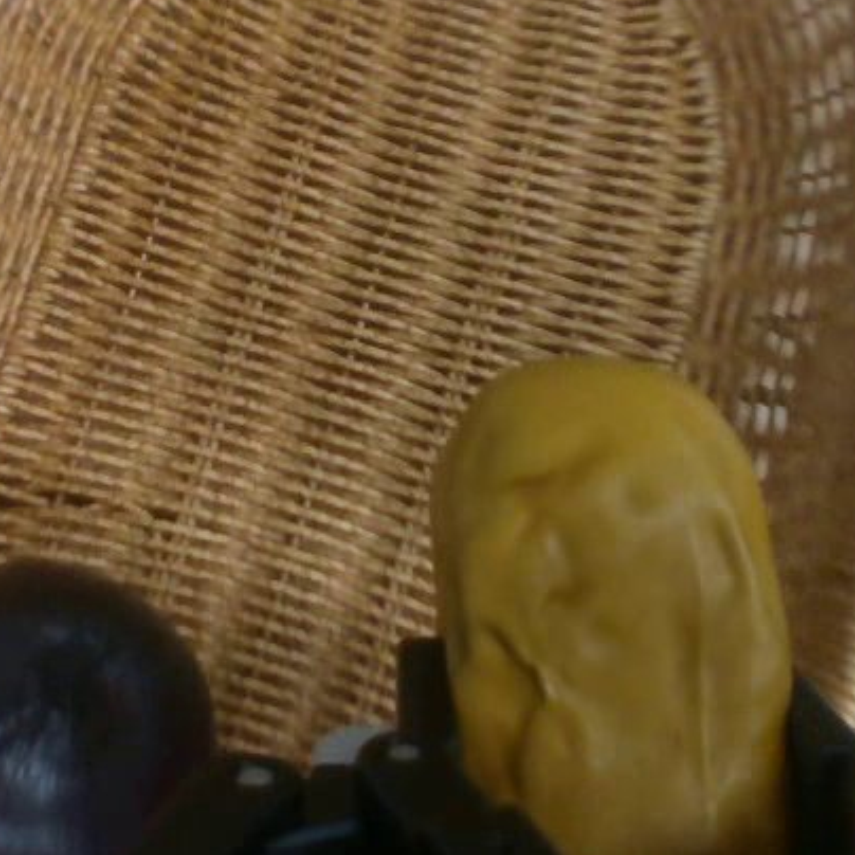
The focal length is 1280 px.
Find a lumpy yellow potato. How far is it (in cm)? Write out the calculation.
Pixel: (612, 625)
Endpoints: (445, 642), (788, 623)
Size in the image = sqrt((788 - 445)^2 + (642 - 623)^2) = 344 px
Physical size: about 4.1 cm
Distance from the camera = focal length * physical size / size in the image = 1280 * 4.1 / 344 = 15.3 cm
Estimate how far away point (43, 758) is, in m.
0.254
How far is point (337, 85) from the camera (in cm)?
34.1
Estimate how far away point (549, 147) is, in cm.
33.2
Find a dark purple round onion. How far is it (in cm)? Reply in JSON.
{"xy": [22, 752], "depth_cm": 25.4}
